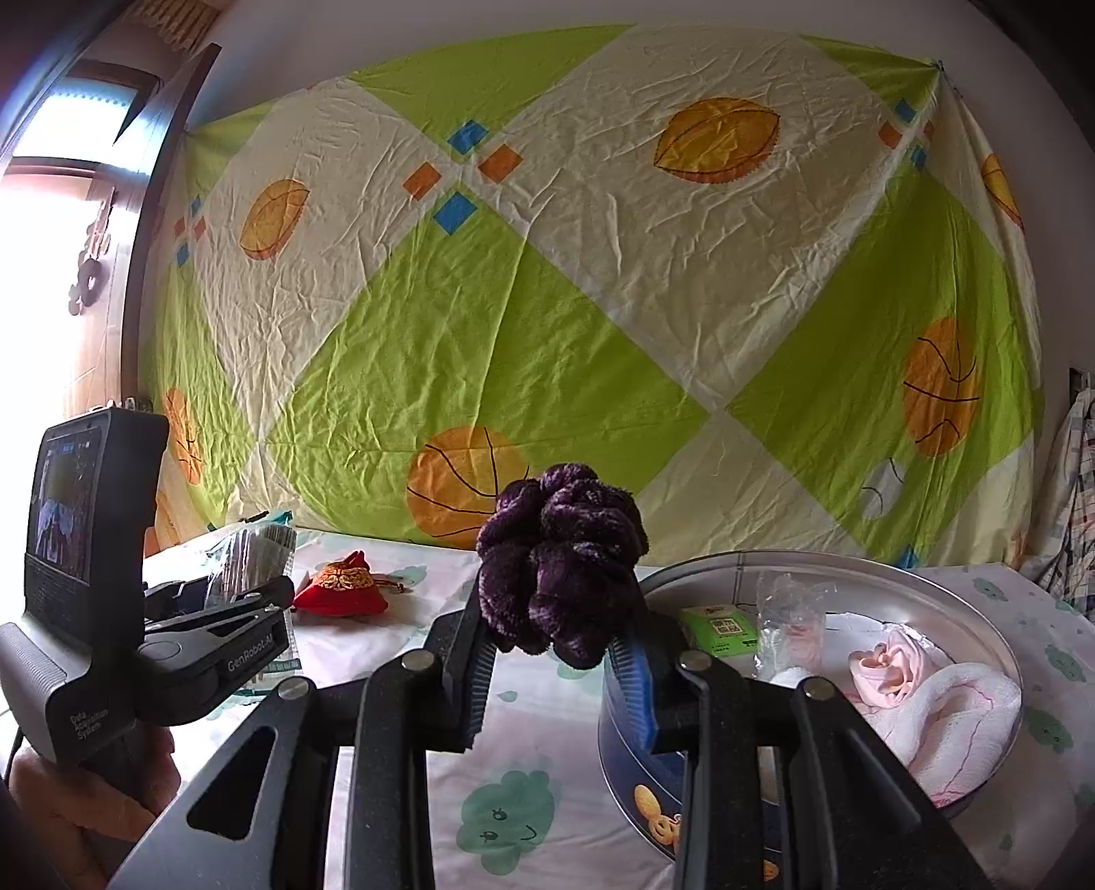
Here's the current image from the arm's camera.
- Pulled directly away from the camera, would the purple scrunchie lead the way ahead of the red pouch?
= no
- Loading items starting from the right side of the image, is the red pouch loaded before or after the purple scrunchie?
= after
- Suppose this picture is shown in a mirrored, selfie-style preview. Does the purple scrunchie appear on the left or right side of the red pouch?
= left
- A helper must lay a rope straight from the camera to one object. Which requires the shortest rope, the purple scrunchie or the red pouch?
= the purple scrunchie
